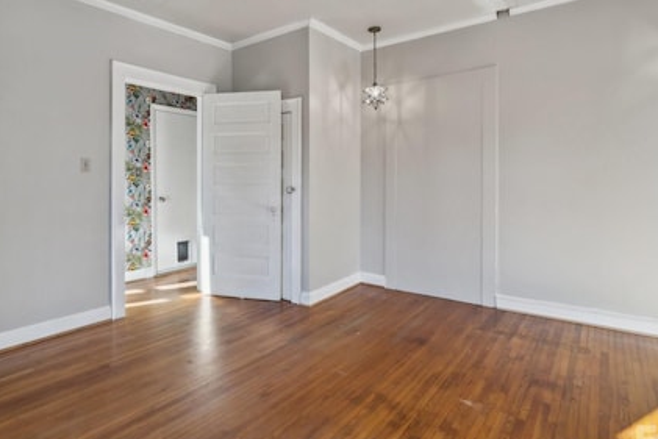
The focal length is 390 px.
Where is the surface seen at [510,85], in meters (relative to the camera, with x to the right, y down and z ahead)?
(1.70, -1.29, 3.75)

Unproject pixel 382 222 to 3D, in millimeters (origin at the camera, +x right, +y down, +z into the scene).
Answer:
(592, 14, 4599)

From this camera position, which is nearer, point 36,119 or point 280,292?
point 36,119

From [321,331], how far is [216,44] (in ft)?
10.5

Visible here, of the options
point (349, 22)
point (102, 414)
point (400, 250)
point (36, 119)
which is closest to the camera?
point (102, 414)

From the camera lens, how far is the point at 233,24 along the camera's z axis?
3.67 metres

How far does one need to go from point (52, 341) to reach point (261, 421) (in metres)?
1.95

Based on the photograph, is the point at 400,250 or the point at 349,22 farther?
the point at 400,250

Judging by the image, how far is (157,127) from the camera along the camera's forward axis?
484 cm

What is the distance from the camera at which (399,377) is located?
264 cm

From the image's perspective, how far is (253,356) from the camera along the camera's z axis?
2826 mm

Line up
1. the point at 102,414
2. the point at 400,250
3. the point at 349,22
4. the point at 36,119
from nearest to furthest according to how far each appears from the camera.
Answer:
1. the point at 102,414
2. the point at 36,119
3. the point at 349,22
4. the point at 400,250

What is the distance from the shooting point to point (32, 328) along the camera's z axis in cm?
288

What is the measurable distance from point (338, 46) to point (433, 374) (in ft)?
10.9

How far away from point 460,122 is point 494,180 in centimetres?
67

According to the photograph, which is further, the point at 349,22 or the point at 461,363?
the point at 349,22

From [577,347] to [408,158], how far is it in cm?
222

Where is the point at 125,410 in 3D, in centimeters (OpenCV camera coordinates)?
(-112, 103, 215)

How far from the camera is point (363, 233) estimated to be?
15.6 ft

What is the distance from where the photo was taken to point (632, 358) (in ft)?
9.86

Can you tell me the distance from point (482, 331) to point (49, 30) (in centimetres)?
426

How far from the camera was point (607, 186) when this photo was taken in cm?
344

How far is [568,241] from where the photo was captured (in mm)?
3636
